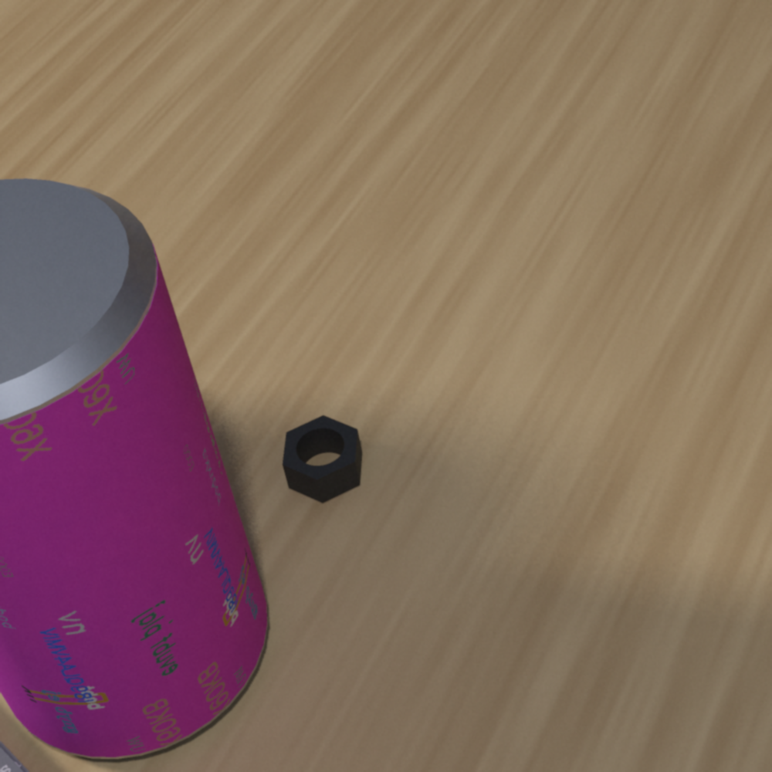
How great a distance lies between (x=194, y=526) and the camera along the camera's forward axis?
278 mm

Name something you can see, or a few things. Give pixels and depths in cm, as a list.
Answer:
- nut [319,442]: 36.8 cm

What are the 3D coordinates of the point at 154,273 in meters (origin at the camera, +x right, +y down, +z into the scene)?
(-0.042, -0.020, 0.249)

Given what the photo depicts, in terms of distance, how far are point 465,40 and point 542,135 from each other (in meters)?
0.065

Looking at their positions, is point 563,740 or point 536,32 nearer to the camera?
point 563,740

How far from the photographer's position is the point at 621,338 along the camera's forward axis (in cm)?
38.8

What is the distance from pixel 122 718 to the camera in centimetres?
29.9

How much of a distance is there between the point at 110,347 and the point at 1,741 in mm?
132

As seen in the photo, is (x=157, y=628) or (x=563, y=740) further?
(x=563, y=740)

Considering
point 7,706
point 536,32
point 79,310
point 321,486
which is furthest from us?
point 536,32

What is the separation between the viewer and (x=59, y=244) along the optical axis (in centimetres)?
25.2

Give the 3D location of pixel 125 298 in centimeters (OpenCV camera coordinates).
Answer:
(-4.6, -1.5, 24.2)

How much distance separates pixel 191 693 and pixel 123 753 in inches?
0.89

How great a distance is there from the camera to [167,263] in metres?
0.433

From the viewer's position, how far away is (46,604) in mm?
266

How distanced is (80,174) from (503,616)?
0.760ft

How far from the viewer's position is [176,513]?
0.270m

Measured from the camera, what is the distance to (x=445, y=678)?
320mm
